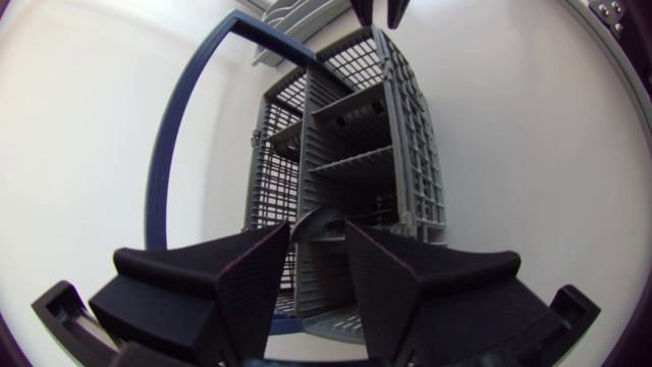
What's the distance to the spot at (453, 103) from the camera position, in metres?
0.21
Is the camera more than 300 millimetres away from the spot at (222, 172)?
Yes
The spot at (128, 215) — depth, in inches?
18
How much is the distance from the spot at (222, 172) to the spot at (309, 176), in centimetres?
48
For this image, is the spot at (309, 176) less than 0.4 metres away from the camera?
Yes
